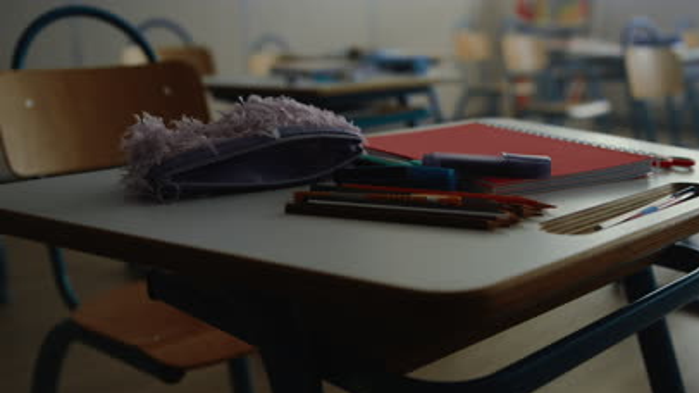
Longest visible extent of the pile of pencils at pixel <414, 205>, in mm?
187
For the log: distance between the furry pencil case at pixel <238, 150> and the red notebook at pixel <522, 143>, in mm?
270
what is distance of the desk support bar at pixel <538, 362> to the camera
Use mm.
847
